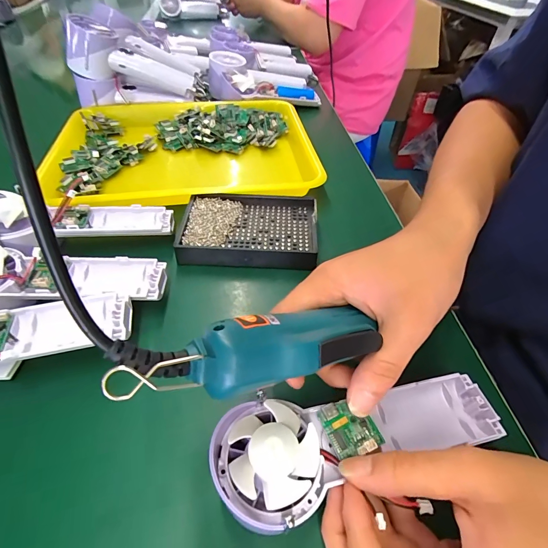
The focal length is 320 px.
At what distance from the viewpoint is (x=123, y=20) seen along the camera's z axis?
1.572 feet

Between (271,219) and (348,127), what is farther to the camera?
(348,127)

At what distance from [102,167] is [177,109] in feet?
0.56

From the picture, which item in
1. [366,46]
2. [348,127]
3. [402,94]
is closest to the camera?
[366,46]

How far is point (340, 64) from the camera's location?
33.82 inches

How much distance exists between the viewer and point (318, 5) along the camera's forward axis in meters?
0.71

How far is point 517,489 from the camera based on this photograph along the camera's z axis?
0.460ft

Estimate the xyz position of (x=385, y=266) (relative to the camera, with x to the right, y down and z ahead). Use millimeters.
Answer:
(66, -4, 190)

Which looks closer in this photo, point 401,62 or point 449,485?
point 449,485

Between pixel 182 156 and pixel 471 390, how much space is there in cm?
42.1

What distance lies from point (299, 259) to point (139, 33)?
477 mm

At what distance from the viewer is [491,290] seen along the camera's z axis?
0.28 metres

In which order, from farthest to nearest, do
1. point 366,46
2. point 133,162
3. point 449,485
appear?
point 366,46 > point 133,162 > point 449,485

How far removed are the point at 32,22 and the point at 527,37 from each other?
1.31 meters

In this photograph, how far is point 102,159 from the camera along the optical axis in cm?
40.2

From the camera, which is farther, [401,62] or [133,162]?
[401,62]

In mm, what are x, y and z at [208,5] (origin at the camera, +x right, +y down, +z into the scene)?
(-186, -761, 910)

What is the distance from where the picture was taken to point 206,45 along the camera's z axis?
0.70 m

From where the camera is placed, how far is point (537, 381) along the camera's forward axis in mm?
281

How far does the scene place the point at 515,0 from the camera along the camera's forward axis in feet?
3.79

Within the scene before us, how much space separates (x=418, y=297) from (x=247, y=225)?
0.20m

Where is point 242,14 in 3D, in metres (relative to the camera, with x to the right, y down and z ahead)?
(-0.085, -0.696, 0.863)

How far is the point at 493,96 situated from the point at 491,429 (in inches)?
11.09
